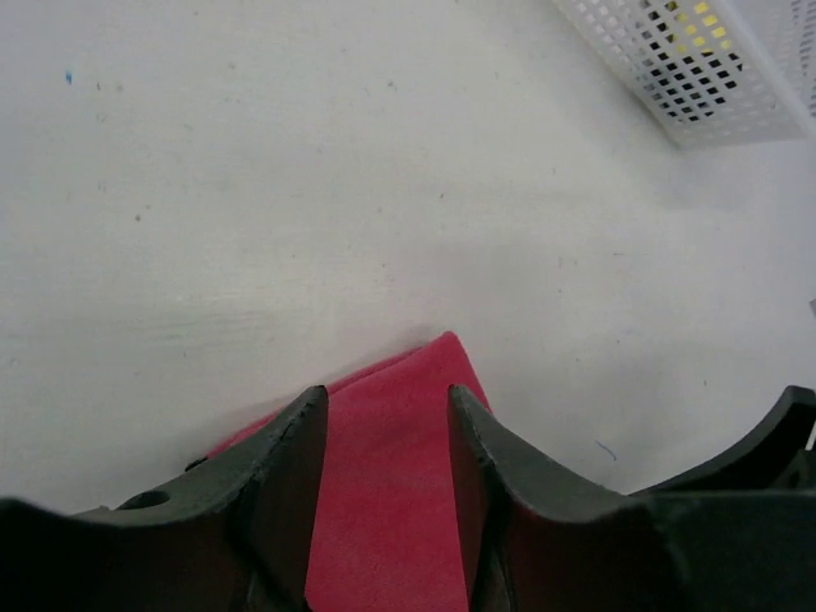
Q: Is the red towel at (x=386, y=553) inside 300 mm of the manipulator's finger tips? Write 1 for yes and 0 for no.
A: 1
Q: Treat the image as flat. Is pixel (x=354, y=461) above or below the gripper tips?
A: below
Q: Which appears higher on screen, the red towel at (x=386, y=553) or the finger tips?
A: the finger tips
